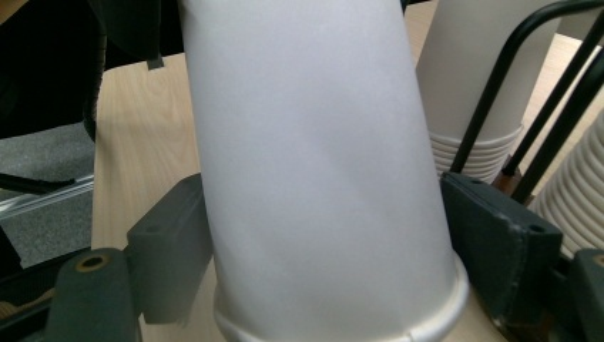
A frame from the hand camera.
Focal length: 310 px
Question: Give me the range from the camera to the spot at x=27, y=183. Use metres. Digits only.
Answer: 1.097

Question: The spot at x=426, y=60 is it farther from camera than the spot at x=298, y=230? Answer yes or no.
Answer: Yes

Question: Given 0.14 m, is the spot at x=151, y=34 nearer the camera than that? Answer yes or no.
Answer: Yes

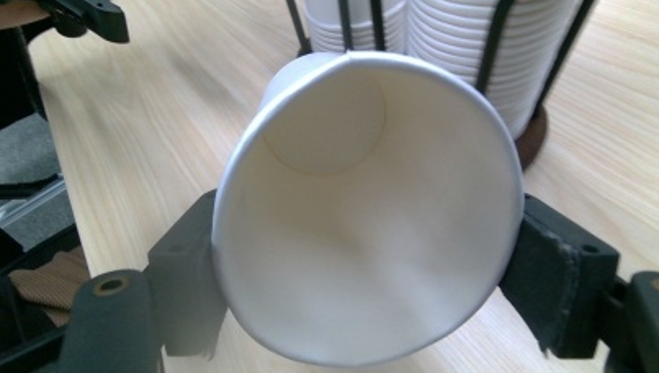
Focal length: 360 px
Question: Give me the range from the camera to the spot at x=340, y=293. Use metres. Digits only.
Answer: 0.095

Question: The spot at x=252, y=87 is it farther from camera than the spot at x=520, y=349? Answer yes or no.
Answer: Yes

Question: Given 0.09 m, is the spot at x=615, y=233 nearer the camera than that? Answer yes or no.
Answer: No

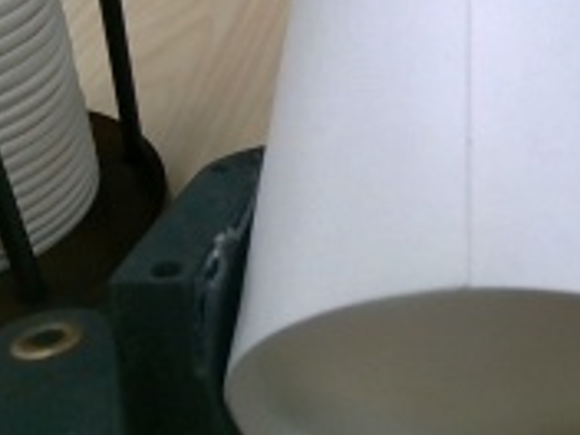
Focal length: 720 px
Question: Give me the range from the camera to the spot at x=169, y=318. Use metres. Digits only.
Answer: 0.070

Question: The spot at x=410, y=400 is it farther from camera than the spot at x=14, y=140? Answer yes or no.
Answer: No

Question: Given 0.11 m, is the spot at x=179, y=354 nearer the camera than that? Answer yes or no.
Answer: Yes

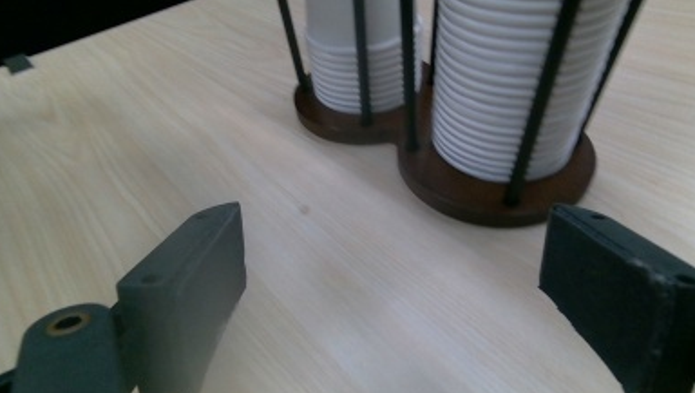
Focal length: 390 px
Question: Give me the range from the camera to the spot at x=290, y=189. Use metres. Digits only.
Answer: 0.230

Question: The spot at x=523, y=22 is it farther from camera than the spot at x=547, y=163? Answer yes or no.
Answer: No

Question: Given 0.2 m, is the spot at x=122, y=105 nearer the camera than that? Answer yes or no.
Answer: No

